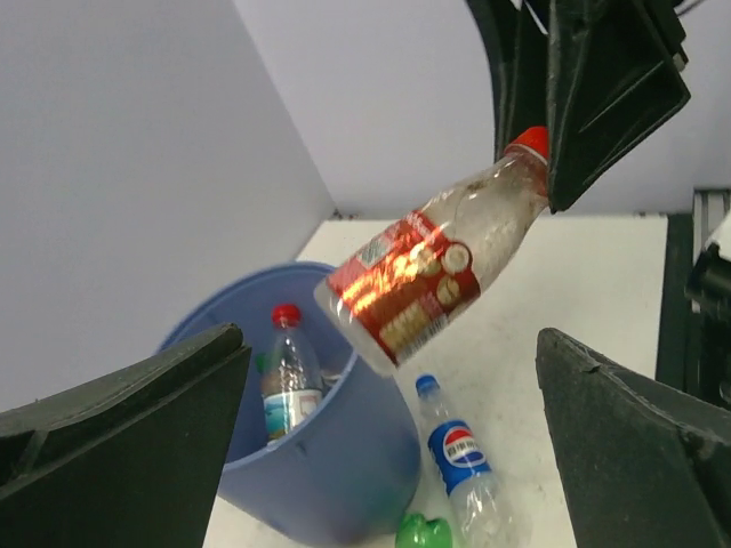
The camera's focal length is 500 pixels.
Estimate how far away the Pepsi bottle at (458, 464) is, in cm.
57.1
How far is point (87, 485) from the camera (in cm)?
7.7
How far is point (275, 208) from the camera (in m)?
1.00
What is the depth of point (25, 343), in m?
0.62
